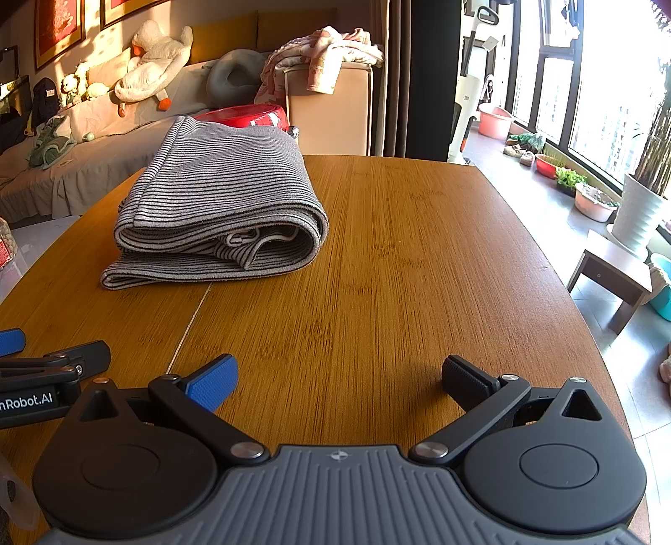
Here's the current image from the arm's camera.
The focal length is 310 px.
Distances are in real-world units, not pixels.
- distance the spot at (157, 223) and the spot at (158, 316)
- 6.1cm.
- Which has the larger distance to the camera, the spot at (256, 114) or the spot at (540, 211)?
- The spot at (540, 211).
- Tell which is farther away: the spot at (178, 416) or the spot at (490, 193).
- The spot at (490, 193).
